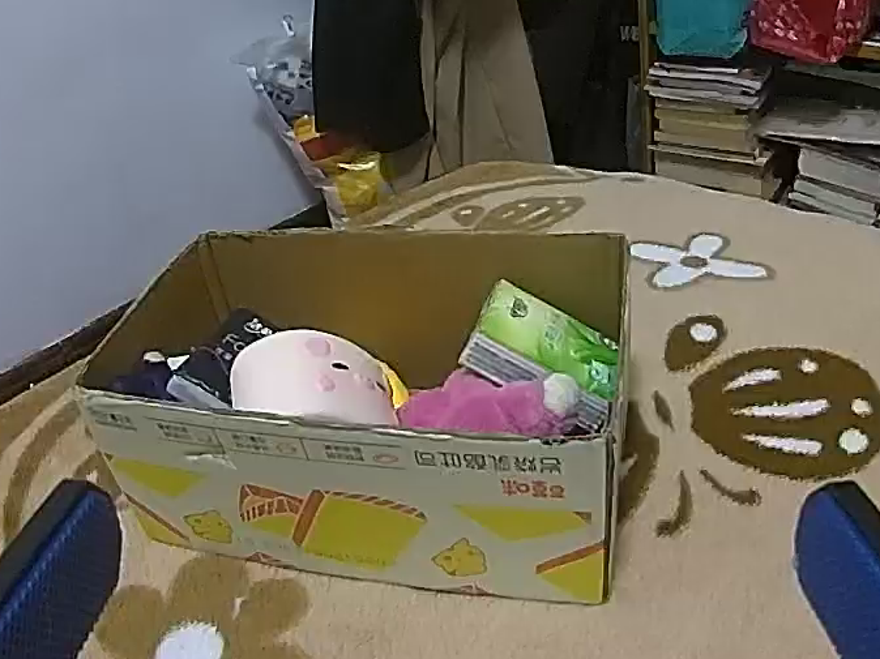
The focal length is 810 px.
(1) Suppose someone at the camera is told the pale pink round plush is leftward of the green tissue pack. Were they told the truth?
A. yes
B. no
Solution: A.
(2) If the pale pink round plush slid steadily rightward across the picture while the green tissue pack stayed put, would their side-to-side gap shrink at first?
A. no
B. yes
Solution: B.
